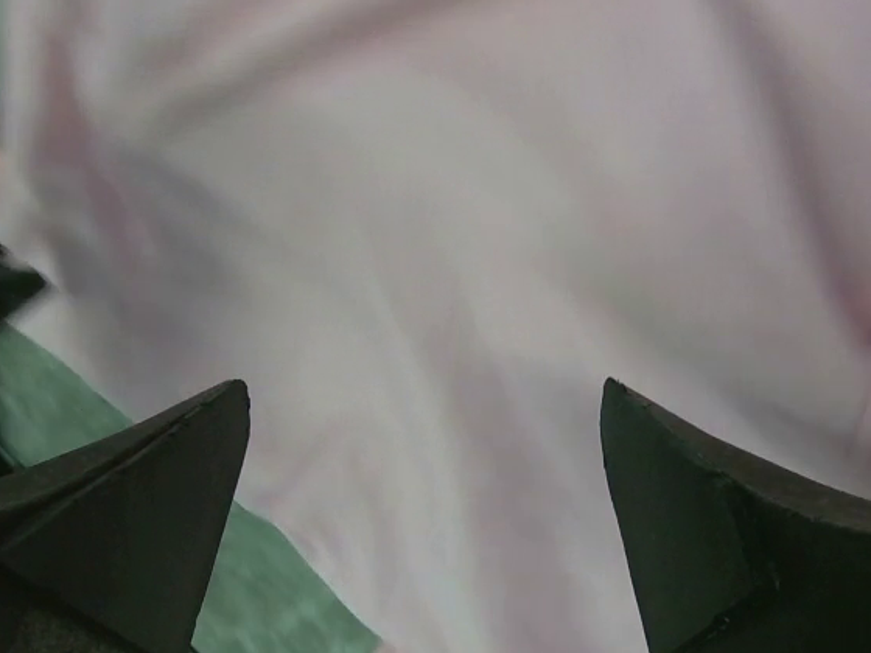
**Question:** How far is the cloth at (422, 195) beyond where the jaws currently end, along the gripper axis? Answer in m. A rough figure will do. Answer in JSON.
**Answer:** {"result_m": 0.11}

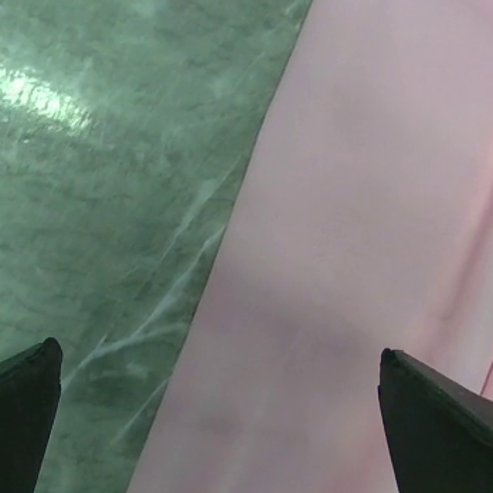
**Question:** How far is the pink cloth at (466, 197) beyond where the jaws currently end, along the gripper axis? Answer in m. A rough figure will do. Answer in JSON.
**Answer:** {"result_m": 0.11}

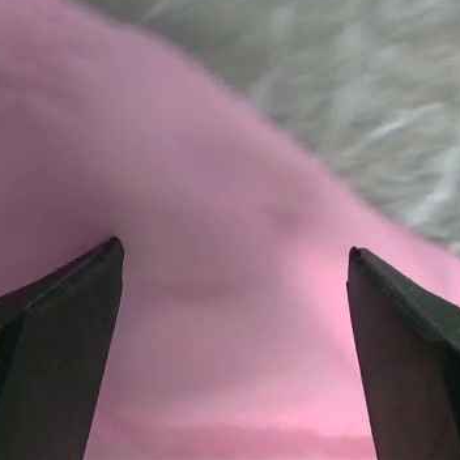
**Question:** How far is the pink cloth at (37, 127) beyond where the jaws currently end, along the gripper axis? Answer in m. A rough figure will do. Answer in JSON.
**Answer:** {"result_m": 0.02}

